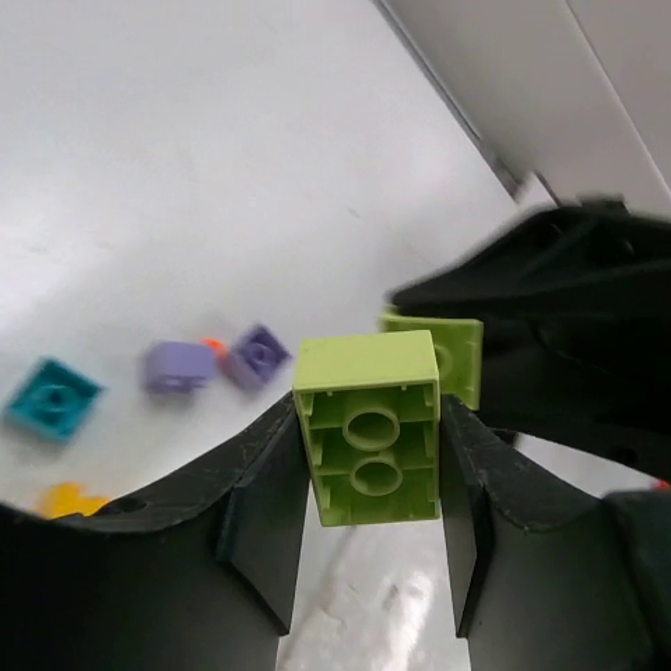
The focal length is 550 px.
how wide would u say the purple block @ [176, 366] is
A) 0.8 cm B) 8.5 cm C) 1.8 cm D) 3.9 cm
D) 3.9 cm

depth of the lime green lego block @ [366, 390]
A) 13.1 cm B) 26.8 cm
A) 13.1 cm

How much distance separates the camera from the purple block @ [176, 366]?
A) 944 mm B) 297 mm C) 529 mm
B) 297 mm

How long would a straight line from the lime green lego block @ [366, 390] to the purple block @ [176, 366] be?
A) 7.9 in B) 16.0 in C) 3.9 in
A) 7.9 in

